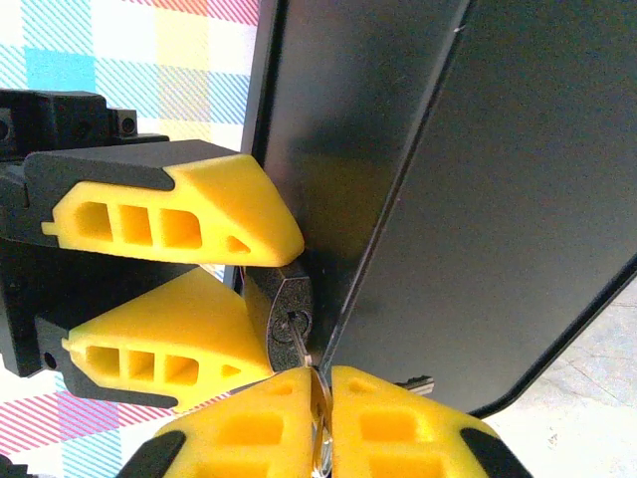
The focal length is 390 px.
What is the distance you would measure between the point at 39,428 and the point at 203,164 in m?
0.730

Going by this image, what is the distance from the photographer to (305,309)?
112 millimetres

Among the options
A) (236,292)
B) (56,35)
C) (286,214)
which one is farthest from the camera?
(56,35)

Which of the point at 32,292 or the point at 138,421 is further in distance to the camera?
the point at 138,421

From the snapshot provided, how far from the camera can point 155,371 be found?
120 millimetres

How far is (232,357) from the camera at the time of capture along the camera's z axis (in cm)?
11.5

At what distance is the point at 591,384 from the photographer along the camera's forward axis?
0.210 m

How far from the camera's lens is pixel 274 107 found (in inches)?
5.13

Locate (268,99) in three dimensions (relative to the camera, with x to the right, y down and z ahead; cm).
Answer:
(-1.6, -4.8, 13.3)

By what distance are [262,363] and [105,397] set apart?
0.055 meters

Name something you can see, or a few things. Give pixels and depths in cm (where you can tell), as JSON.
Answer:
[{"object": "key", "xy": [301, 347], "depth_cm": 11.0}, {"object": "box", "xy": [478, 199]}, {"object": "padlock", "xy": [284, 314], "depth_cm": 10.9}]

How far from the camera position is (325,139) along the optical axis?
0.338ft

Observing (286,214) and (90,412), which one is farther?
(90,412)

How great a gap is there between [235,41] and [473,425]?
74.6 centimetres

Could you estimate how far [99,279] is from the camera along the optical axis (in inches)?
5.72

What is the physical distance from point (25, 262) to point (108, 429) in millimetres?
685

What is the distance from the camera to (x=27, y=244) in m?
0.120

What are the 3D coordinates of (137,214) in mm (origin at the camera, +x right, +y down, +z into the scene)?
(-49, -7, 108)
